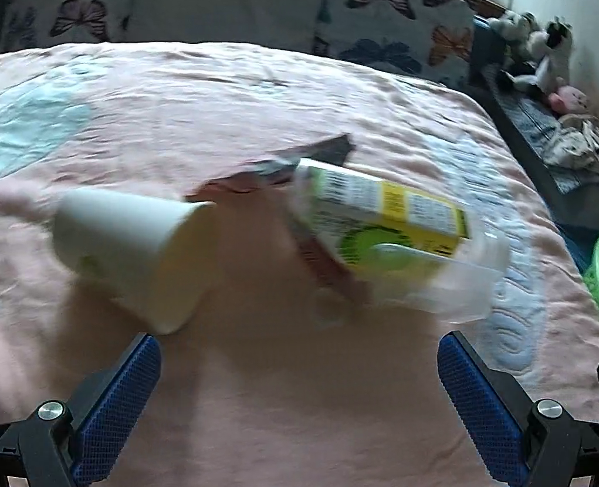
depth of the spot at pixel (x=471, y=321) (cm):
23.7
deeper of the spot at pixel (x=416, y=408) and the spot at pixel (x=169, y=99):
spot at pixel (x=169, y=99)
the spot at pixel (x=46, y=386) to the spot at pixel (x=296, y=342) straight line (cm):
14.9
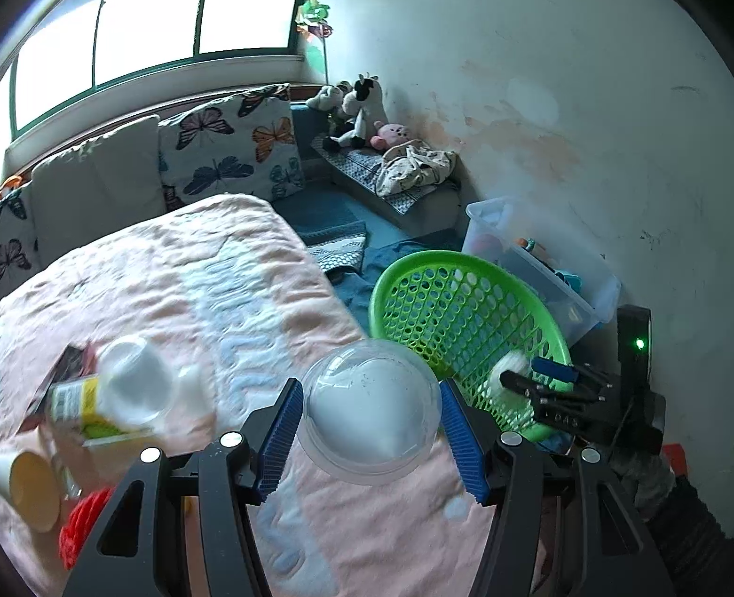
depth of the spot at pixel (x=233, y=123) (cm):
84.1
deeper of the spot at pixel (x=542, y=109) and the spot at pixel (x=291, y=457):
spot at pixel (x=542, y=109)
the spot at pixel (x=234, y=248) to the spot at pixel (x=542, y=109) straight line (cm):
90.6
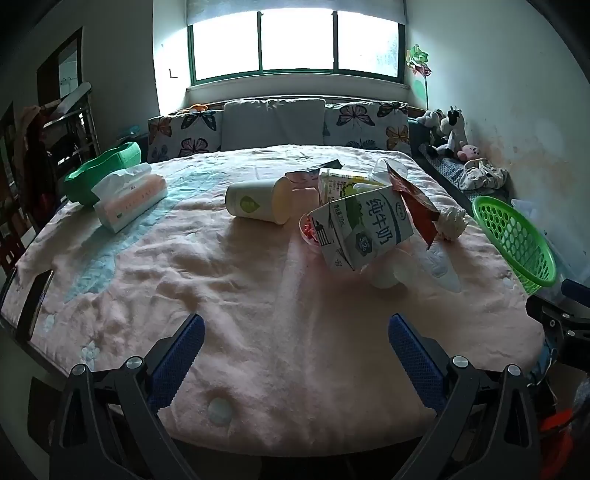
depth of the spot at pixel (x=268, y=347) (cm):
18.8
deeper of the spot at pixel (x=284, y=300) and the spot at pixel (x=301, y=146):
spot at pixel (x=301, y=146)
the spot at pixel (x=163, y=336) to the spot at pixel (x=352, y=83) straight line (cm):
219.3
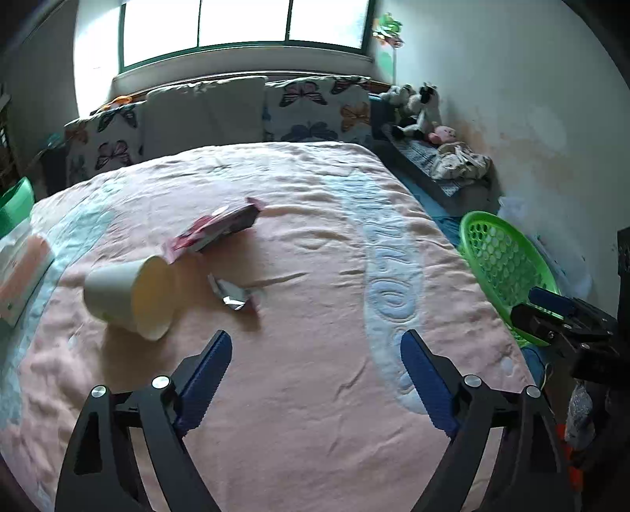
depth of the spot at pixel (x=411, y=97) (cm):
100.2
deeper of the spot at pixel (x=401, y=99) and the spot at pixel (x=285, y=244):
spot at pixel (x=401, y=99)
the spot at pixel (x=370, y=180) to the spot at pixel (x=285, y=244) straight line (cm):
23.2
